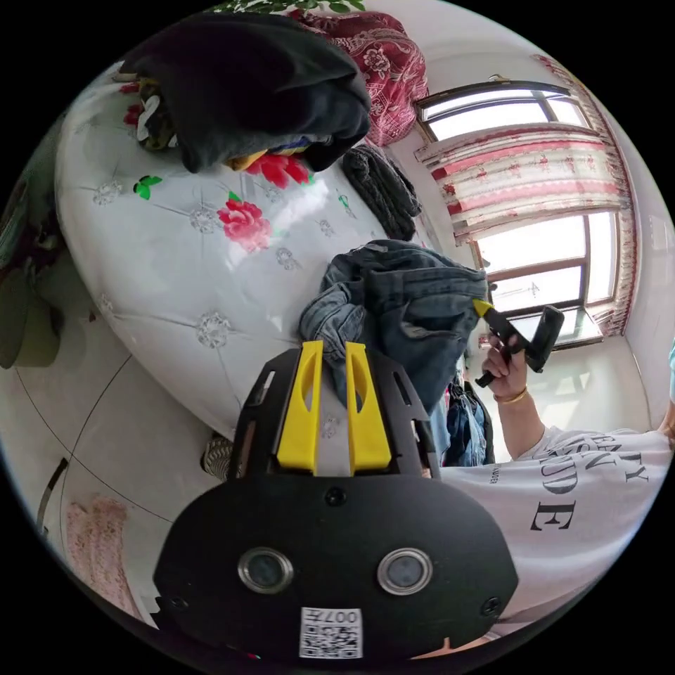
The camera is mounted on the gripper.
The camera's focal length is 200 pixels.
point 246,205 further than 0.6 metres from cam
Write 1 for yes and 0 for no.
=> 0
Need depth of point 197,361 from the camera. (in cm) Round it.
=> Approx. 18 centimetres.
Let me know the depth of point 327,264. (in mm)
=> Approx. 374 millimetres.
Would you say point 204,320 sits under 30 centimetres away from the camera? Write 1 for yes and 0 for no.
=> 1
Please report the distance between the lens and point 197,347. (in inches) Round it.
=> Approx. 7 inches.
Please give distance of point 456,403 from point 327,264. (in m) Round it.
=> Approx. 1.28 metres.
